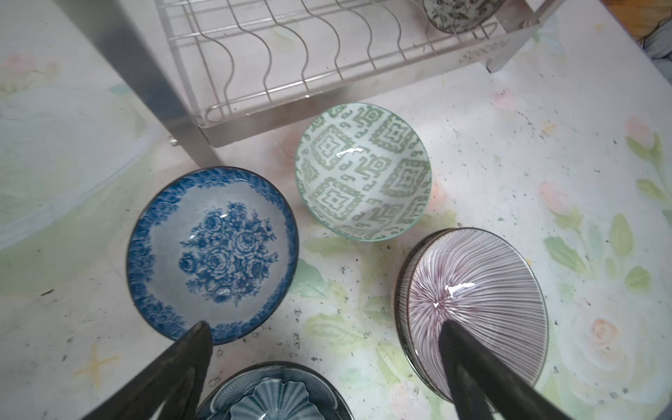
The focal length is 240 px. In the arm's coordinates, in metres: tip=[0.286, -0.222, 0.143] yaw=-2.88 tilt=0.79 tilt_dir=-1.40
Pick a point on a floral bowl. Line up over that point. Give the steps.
Floral bowl: pixel (213, 256)
Spot straight below the gripper: (311, 308)
Offset right in the picture: about -0.088 m
Offset up in the picture: about 0.042 m
Picture right, in the arm's axes = (cos(yaw), sin(yaw)) = (cos(-2.88), sin(-2.88)) = (-0.966, -0.259)
Picture up, in the arm's axes = (-sin(yaw), cos(yaw)) = (0.259, -0.966)
Move = offset right * picture right + offset up * picture up = -0.088 * (-0.966, -0.259) + 0.042 * (0.259, -0.966) = (0.096, -0.018) m
Target = tip + move = (0.286, -0.222) + (0.096, -0.018) = (0.382, -0.240) m
Distance to move = sqrt(0.096^2 + (-0.018)^2) = 0.098 m
Lined up to begin with (within 0.02 m)? 0.098 >= 0.02, so no
